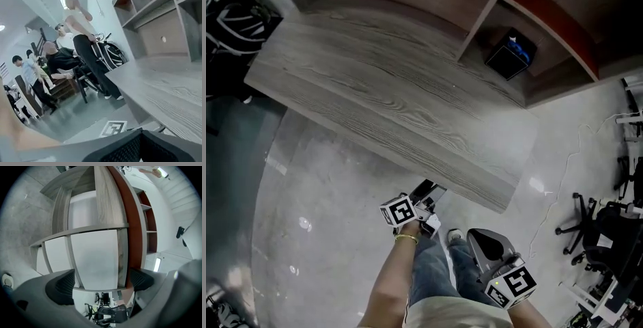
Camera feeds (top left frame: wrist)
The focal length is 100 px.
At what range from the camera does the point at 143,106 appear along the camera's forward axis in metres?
0.250

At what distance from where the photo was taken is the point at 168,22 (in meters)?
0.450

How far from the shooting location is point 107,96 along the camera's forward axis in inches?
57.07

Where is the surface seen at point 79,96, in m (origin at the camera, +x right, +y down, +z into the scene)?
(-0.518, 0.352, 2.456)

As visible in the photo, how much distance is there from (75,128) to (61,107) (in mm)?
1333

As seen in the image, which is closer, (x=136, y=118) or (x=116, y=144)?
(x=116, y=144)

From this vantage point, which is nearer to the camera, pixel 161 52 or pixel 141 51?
pixel 161 52

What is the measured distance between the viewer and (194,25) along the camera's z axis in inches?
10.37

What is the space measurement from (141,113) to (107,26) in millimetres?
1511

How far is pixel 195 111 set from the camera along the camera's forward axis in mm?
128

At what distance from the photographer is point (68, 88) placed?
312.9 cm

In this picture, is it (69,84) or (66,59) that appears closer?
(66,59)

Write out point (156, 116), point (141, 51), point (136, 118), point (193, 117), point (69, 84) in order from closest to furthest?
point (193, 117) → point (156, 116) → point (141, 51) → point (136, 118) → point (69, 84)

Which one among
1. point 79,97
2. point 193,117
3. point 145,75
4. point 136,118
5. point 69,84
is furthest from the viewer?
point 69,84

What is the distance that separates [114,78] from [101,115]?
0.662m

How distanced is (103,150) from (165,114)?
0.587 feet

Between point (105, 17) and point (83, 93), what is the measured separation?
136.3 cm

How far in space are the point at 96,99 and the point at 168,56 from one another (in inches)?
54.17

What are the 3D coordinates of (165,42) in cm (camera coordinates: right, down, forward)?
(42.6, -28.5, 56.0)

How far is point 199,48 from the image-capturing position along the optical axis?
286 millimetres

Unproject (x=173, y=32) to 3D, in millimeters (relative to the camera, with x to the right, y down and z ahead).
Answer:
(412, -312, 451)

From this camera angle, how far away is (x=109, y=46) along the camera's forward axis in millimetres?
1153

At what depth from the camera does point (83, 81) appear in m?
1.941
